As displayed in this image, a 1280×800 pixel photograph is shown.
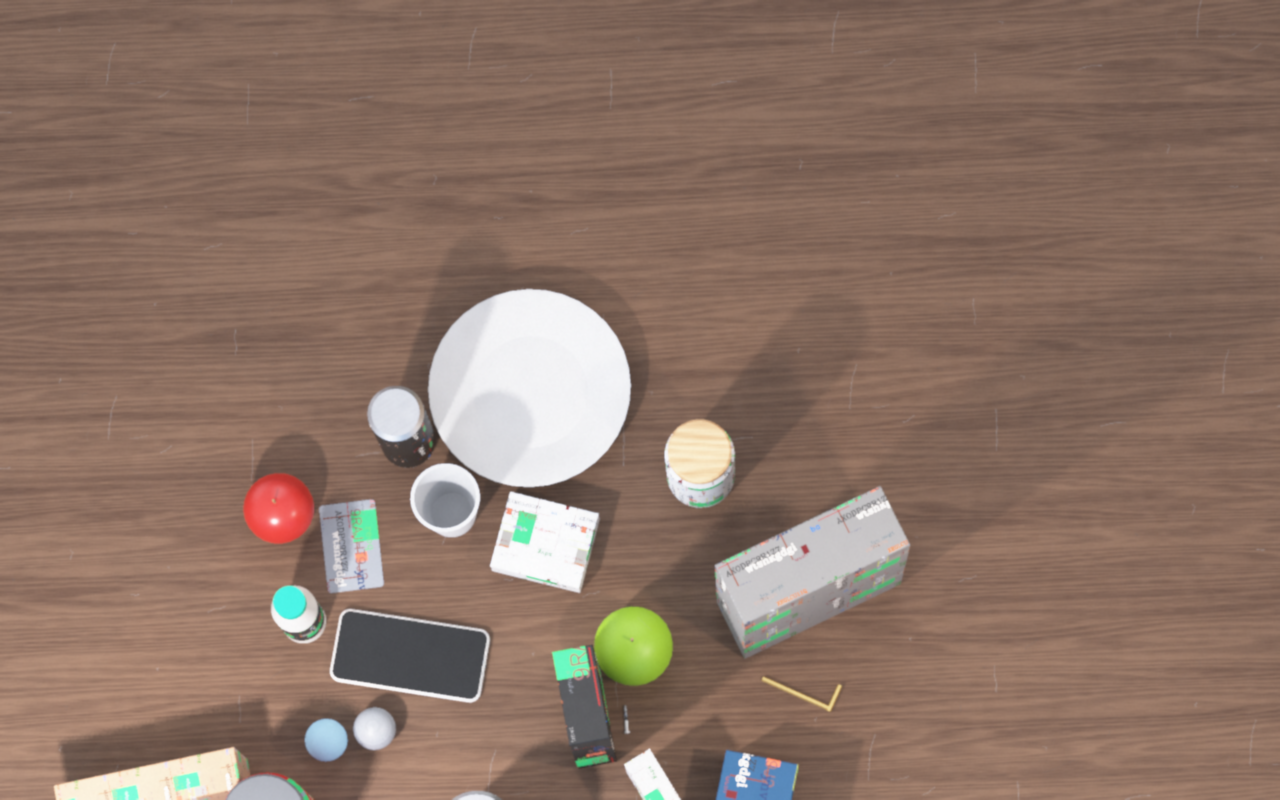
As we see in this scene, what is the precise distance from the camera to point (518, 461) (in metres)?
3.480

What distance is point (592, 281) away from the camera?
3.528 meters

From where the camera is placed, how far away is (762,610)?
323.7 cm

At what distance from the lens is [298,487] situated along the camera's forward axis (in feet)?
11.284

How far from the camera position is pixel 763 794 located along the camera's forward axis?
335.6 centimetres

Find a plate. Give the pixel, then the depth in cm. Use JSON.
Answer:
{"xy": [529, 388], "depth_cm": 350.2}

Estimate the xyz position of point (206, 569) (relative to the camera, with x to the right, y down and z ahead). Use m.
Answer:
(-0.418, 0.163, 3.477)

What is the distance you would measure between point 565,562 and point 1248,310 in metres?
0.708

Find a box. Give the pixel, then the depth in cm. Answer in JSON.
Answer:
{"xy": [811, 572], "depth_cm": 324.3}

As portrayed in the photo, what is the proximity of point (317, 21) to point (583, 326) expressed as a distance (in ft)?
1.365

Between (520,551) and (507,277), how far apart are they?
279mm

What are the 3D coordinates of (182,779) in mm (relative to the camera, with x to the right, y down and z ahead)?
(-423, 351, 3338)

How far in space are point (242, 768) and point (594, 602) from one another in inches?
14.59

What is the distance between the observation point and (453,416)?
3488mm

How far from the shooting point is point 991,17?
3.574 meters

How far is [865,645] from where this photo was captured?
135.52 inches
